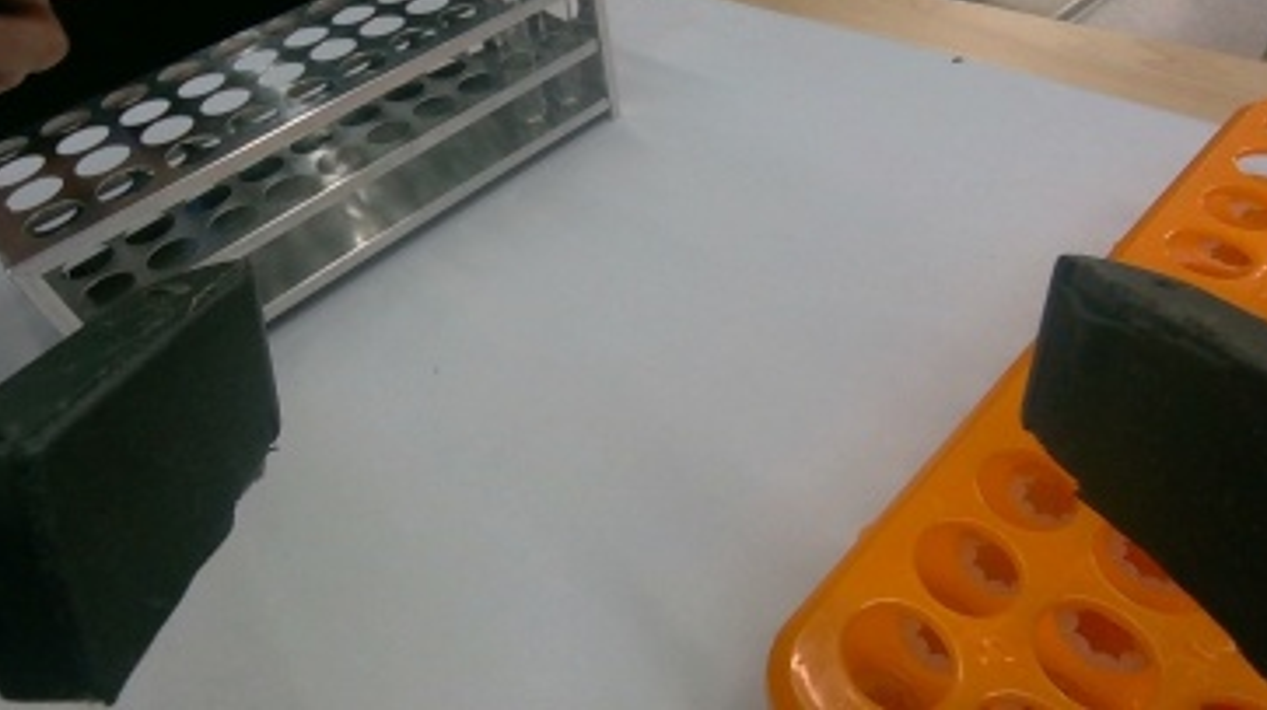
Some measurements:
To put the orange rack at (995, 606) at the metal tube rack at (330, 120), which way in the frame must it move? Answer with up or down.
up
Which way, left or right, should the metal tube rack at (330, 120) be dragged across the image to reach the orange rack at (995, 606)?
right
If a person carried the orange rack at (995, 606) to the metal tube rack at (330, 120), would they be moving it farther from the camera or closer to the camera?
farther
